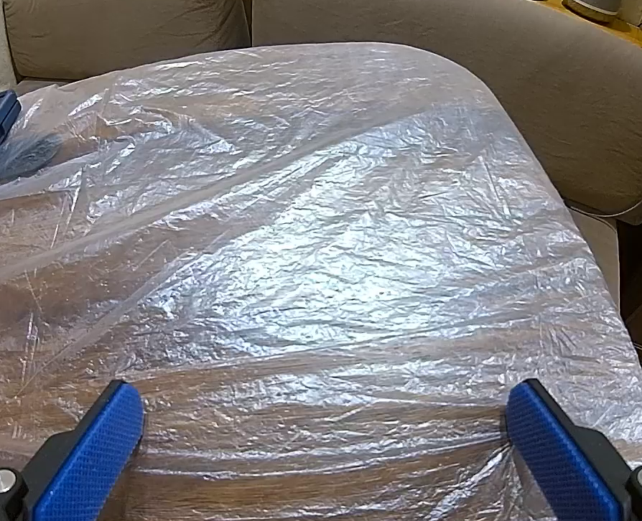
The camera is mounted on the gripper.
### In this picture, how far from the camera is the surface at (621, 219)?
80.7 cm

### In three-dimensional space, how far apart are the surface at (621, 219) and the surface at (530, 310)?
92.3 cm

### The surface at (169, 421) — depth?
10.7 cm

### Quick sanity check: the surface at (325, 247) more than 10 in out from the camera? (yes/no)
No

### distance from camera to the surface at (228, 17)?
88.2 cm

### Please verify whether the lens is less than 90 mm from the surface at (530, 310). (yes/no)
No

